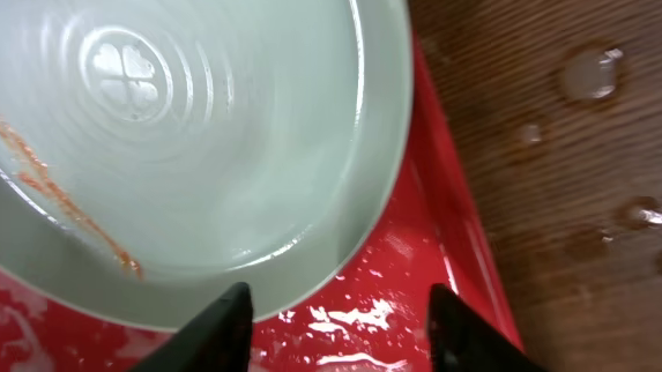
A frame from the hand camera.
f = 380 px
Prompt: gripper has to go left to reach the plate at (193, 82)?
Response: Yes.

Prompt: How close are the fingertips to the red tray at (355, 329), distance-wise? Roughly is fine. Tell me briefly.
Response: Looks like 63 mm.

Prompt: Would a 40 mm advance of the TCP along its approach vector fall short of the plate at (193, 82)?
Response: Yes.

